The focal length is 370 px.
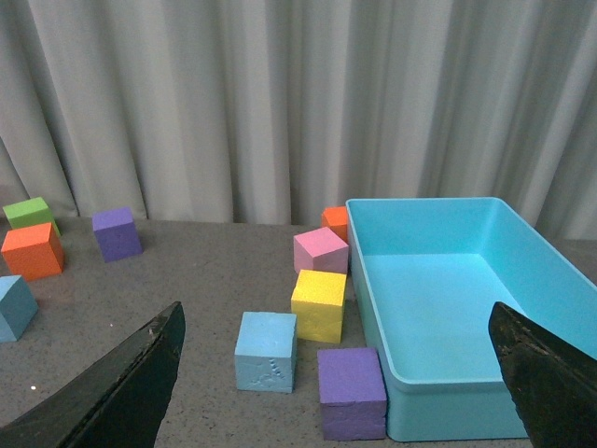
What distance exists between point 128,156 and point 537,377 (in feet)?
2.292

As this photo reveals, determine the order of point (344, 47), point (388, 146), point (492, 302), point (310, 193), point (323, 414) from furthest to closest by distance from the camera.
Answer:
point (310, 193)
point (388, 146)
point (344, 47)
point (492, 302)
point (323, 414)

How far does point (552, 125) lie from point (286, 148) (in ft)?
1.426

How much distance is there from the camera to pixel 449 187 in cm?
71.0

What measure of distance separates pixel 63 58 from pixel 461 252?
0.694 m

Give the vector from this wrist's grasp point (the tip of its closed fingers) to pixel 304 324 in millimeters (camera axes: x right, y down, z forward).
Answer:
(-1, 93, 348)

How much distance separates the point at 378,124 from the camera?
26.37 inches

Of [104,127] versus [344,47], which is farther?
[104,127]

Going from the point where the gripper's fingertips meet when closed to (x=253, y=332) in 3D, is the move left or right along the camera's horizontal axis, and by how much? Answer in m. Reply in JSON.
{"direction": "left", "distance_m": 0.057}

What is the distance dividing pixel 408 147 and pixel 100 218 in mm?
529

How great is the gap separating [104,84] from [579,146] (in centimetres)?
79.3

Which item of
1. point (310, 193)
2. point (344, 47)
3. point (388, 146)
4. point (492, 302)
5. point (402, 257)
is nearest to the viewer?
point (492, 302)

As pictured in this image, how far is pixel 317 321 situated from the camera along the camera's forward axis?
44.3 centimetres

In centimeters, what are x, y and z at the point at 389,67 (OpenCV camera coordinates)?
(15.1, -26.9, 61.7)

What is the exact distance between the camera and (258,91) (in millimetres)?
594

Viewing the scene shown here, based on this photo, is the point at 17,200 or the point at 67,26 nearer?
the point at 67,26

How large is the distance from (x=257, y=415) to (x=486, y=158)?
0.536 m

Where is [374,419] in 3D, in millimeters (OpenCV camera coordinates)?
(69, 175, 338)

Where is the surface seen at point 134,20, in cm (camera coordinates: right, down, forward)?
(-24.7, -31.3, 55.2)

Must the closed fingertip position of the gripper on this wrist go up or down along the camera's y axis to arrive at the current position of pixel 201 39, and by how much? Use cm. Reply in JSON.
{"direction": "up", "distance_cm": 30.9}

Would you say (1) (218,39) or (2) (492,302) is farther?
(1) (218,39)

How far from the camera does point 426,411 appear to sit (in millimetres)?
316

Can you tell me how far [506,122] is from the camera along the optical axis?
0.589 metres

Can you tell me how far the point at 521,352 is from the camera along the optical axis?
86 mm

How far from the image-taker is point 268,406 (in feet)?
1.257

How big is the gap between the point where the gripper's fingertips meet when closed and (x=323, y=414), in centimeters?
27.3

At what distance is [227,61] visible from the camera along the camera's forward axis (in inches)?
23.70
